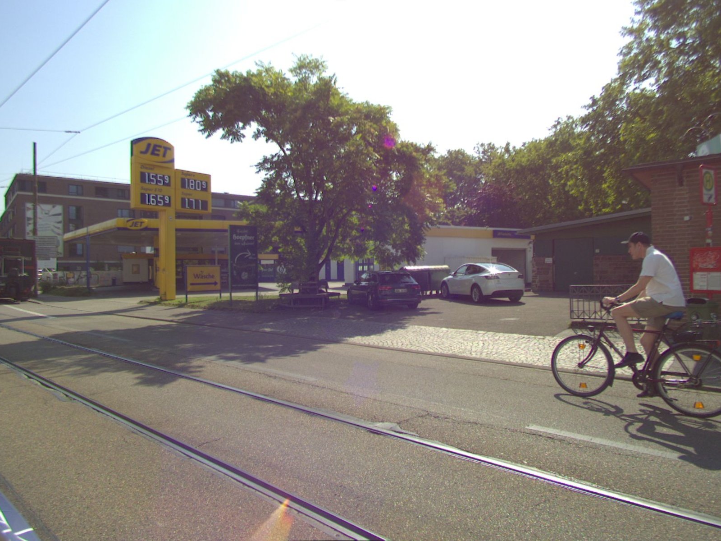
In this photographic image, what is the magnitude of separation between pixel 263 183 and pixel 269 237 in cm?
321

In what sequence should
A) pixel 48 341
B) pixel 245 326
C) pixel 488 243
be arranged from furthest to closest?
pixel 488 243 > pixel 245 326 > pixel 48 341

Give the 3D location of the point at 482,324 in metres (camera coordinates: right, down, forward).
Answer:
(3.20, 1.38, 11.96)

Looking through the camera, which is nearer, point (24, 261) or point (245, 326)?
point (245, 326)

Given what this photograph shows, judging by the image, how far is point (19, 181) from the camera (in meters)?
69.0

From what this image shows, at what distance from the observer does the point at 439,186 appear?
64.7ft

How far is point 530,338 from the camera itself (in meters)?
9.81

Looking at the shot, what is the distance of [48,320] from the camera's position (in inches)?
622

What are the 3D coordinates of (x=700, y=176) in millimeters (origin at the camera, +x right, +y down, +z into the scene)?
(6522, -1745, 8887)

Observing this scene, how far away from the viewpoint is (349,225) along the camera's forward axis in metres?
22.2

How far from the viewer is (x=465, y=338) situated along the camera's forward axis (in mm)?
10237

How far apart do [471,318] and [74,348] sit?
33.7 ft

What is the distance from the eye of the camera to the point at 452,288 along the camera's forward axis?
20.3m

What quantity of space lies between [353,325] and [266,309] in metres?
4.58

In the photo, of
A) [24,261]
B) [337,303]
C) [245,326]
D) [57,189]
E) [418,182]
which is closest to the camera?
[245,326]

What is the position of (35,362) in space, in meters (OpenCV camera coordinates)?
(-5.85, 1.61, 7.90)

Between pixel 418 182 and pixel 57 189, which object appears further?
pixel 57 189

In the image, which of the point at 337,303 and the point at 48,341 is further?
the point at 337,303

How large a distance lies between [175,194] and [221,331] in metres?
13.0

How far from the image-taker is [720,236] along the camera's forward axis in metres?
8.74

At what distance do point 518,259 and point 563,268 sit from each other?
49.5 feet

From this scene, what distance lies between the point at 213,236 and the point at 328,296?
86.0 ft

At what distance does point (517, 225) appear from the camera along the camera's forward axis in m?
41.9
